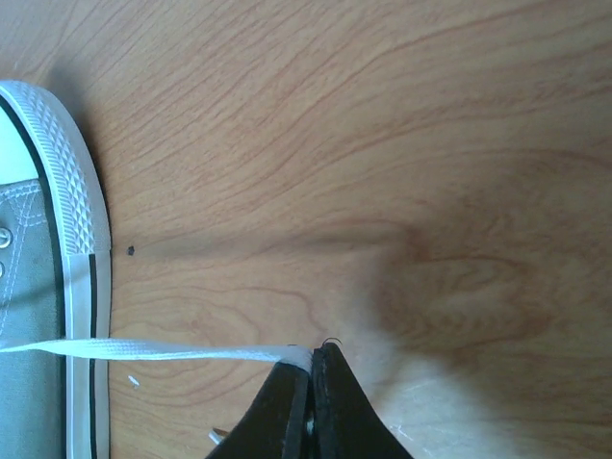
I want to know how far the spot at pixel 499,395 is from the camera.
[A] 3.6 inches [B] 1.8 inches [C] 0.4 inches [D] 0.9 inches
[A] 3.6 inches
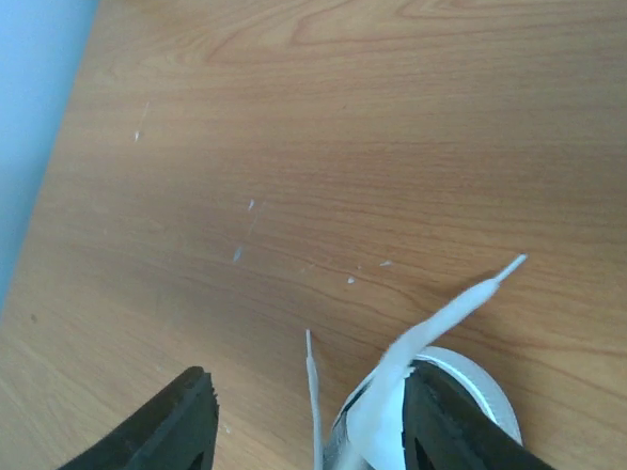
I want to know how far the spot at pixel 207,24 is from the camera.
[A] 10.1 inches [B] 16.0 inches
[B] 16.0 inches
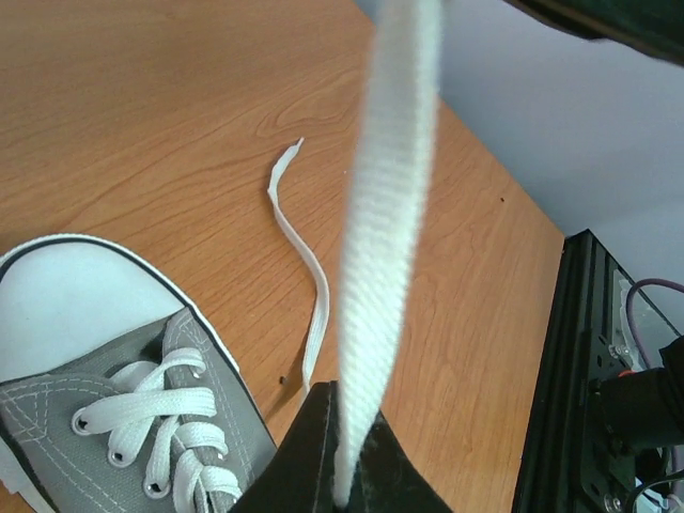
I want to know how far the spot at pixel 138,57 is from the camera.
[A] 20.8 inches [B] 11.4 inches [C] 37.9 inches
[B] 11.4 inches
